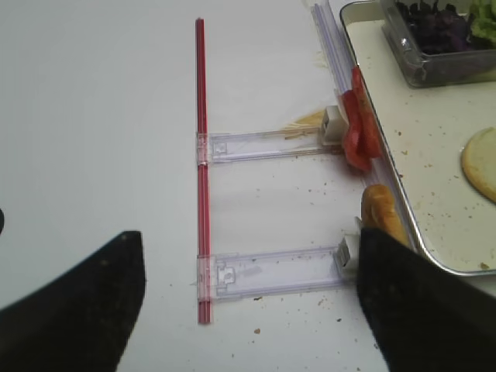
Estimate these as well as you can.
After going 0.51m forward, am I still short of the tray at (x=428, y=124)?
No.
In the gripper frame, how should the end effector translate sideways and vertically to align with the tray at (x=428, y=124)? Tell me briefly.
The gripper should go 195mm to the right and 36mm down.
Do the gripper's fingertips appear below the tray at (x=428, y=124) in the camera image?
Yes.
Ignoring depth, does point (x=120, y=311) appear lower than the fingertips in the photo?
Yes.
